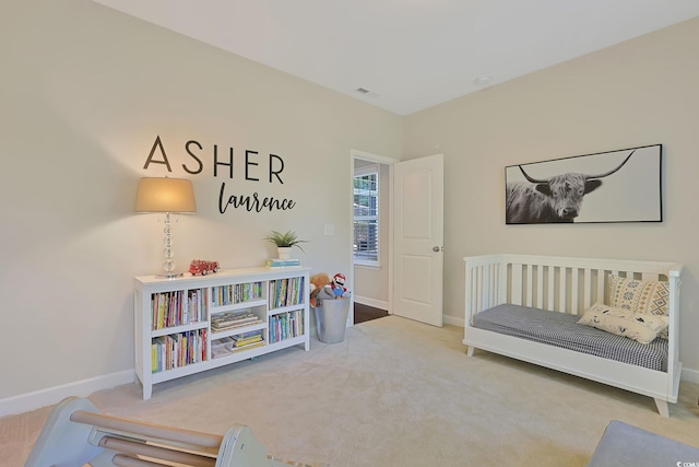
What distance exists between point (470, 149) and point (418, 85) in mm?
914

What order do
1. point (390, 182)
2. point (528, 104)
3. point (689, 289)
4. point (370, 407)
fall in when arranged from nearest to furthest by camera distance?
point (370, 407) < point (689, 289) < point (528, 104) < point (390, 182)

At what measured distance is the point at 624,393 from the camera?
2.23 m

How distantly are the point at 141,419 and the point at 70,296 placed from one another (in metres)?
0.96

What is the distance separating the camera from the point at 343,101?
3.69 m

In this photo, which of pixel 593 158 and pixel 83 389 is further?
pixel 593 158

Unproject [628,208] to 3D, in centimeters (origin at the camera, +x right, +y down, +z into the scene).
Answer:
(226, -20, 262)

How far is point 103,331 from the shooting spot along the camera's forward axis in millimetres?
2283

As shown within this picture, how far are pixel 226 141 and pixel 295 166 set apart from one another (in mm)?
715

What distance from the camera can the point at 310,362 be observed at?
108 inches

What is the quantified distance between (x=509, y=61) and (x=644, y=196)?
1587 millimetres

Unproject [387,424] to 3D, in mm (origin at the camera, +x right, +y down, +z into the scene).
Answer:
(216, 1096, 1860)

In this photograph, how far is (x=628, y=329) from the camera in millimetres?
2188

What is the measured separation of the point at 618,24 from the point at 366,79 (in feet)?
6.68

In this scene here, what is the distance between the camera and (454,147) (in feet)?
12.5

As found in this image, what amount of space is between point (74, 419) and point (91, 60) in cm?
242

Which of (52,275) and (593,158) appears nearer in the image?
(52,275)

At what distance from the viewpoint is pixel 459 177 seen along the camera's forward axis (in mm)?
3799

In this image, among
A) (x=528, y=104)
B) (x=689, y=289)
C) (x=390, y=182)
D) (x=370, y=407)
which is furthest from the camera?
(x=390, y=182)

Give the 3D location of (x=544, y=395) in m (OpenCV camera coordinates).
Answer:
(1.32, 1.09, 2.19)

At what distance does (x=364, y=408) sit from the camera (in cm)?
203

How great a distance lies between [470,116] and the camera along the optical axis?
366 cm

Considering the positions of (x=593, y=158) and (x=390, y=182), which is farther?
(x=390, y=182)
